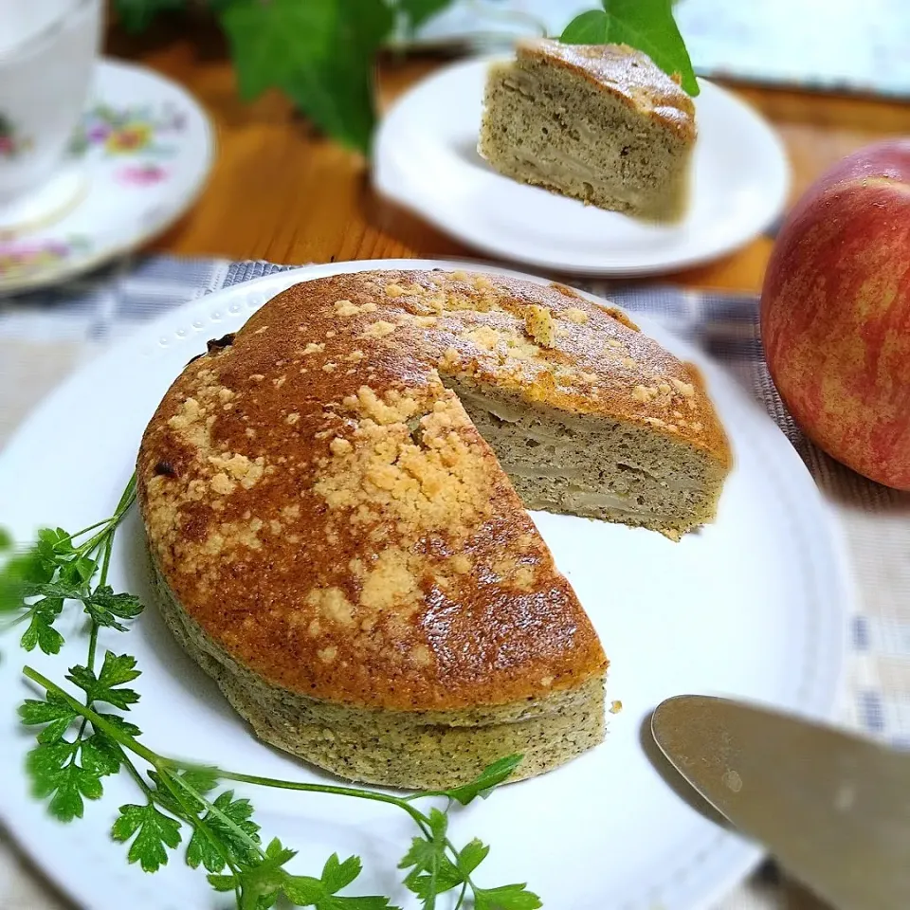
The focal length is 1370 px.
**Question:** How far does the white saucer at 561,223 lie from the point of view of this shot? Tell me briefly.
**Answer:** From the viewpoint of this photo, the white saucer at 561,223 is 42.4 centimeters away.

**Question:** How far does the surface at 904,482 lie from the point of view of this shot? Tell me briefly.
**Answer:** From the viewpoint of this photo, the surface at 904,482 is 41.7 centimeters away.

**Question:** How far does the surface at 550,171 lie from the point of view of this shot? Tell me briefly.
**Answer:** From the viewpoint of this photo, the surface at 550,171 is 37.6 centimeters away.

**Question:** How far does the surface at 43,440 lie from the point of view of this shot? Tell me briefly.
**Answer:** From the viewpoint of this photo, the surface at 43,440 is 47.8 centimeters away.

